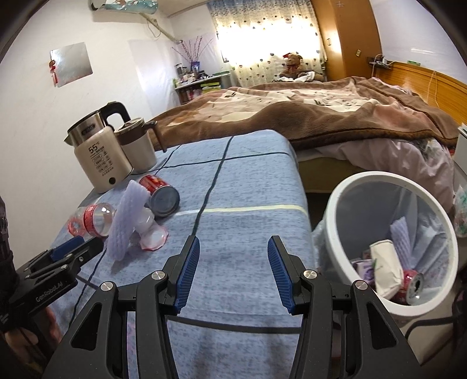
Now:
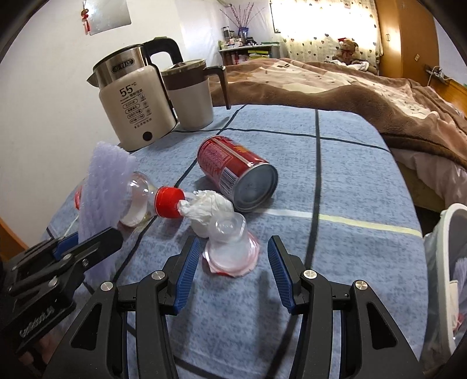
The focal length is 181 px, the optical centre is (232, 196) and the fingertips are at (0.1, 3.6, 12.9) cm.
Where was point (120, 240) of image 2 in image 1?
[101, 244]
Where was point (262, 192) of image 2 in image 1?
[172, 204]
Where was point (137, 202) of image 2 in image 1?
[109, 221]
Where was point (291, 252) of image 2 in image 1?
[184, 233]
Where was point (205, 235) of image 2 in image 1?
[141, 232]
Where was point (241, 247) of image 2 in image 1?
[158, 235]
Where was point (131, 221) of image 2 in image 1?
[106, 233]
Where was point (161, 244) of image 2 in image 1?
[121, 242]
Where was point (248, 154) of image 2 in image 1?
[160, 182]
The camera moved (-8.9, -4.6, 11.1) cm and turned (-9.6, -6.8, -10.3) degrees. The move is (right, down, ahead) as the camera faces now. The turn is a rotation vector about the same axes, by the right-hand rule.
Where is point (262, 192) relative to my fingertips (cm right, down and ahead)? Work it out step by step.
In image 1: (172, 204)
Lens distortion: too large to triangulate
Estimated depth ~ 16.8 cm
Right of the camera = (x - centre x) * depth / focal length = (262 - 232) * 16.8 / 181 = 2.8 cm
Down from the camera = (y - centre y) * depth / focal length = (192 - 196) * 16.8 / 181 = -0.4 cm
Offset = (right, down, depth) - fingertips = (2.8, -0.4, 16.8) - (0.1, 3.6, 12.9) = (2.7, -4.0, 3.9) cm
Would the fingertips close on that exact spot? no
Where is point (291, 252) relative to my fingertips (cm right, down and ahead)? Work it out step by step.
In image 1: (184, 233)
Lens distortion: too large to triangulate
Estimated depth ~ 13.4 cm
Right of the camera ~ 4.8 cm
Down from the camera ~ 4.5 cm
Offset = (right, down, depth) - fingertips = (4.8, 4.5, 13.4) - (0.1, 3.6, 12.9) = (4.7, 0.9, 0.5) cm
Would the fingertips close on that exact spot? maybe
